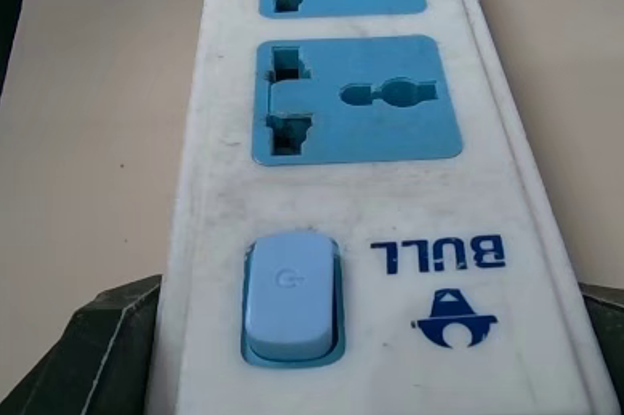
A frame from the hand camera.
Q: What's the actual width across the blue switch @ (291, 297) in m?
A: 0.012 meters
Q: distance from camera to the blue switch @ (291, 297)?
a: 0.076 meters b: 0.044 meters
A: a
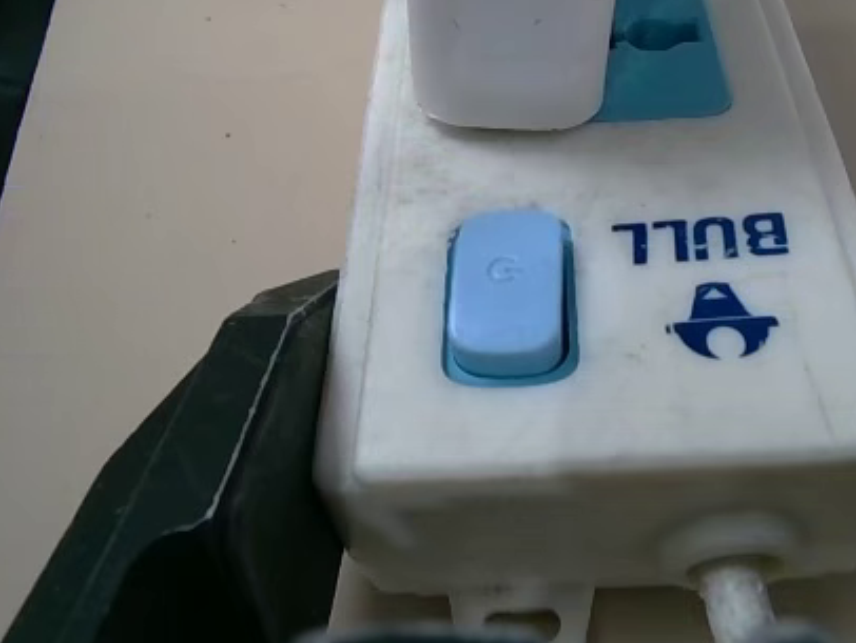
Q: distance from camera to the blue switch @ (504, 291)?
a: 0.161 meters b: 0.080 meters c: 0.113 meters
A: b
